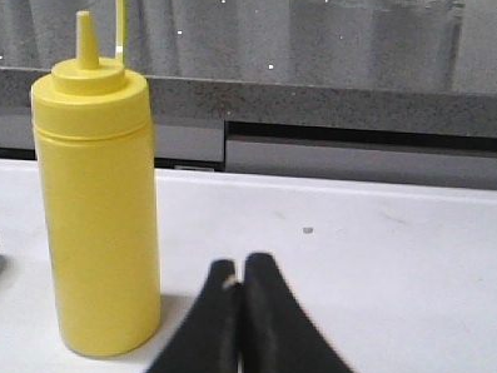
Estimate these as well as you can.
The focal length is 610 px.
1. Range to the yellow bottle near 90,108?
29.5 cm
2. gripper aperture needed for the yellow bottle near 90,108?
5.7 cm
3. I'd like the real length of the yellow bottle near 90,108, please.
19.5 cm
